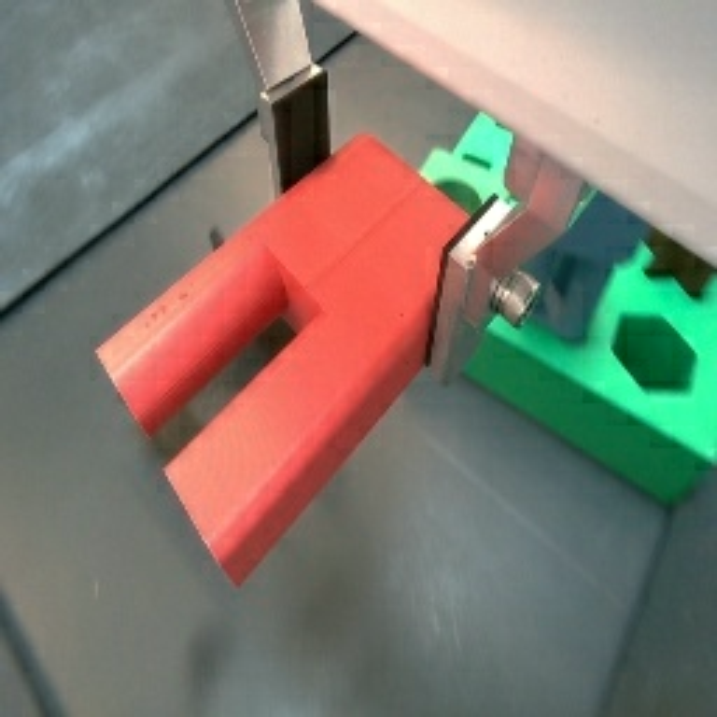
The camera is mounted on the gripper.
### What depth does the camera see pixel (85, 609) at?
A: 1315 millimeters
B: 603 millimeters
C: 277 millimeters
C

### Please report the distance between the lens and pixel (177, 511).
A: 442 millimeters
B: 209 millimeters
C: 643 millimeters
D: 304 millimeters
D

### what is distance of pixel (273, 43) to the camera
A: 249 millimeters
B: 446 millimeters
C: 139 millimeters
D: 799 millimeters
C

### I want to know how far pixel (446, 404) is from the camera.
A: 168 millimeters
B: 331 millimeters
B

### Seen from the camera, which is farther off, pixel (135, 158) or pixel (642, 396)?
A: pixel (135, 158)
B: pixel (642, 396)
A

### How far is pixel (85, 609) from pixel (477, 144)?
A: 600 millimeters
B: 407 millimeters
C: 884 millimeters
D: 277 millimeters
B

### How far does the camera sit from pixel (477, 144)?
A: 395 millimeters
B: 264 millimeters
A

### Measure how far pixel (177, 511) and pixel (273, 43) are from each other.
A: 379 millimeters
B: 583 millimeters
C: 246 millimeters
D: 897 millimeters
C

